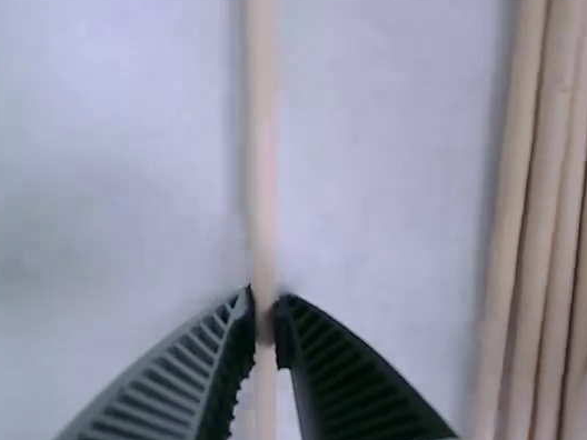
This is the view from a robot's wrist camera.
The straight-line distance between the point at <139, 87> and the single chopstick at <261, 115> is 2.9 cm.
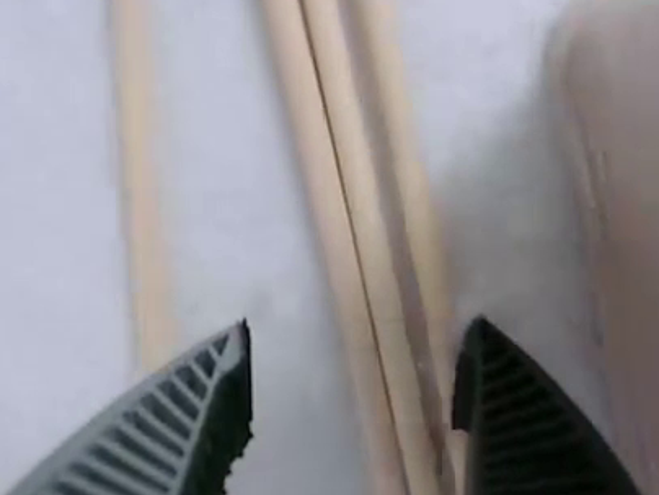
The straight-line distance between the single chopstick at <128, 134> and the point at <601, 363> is 9.6 cm.
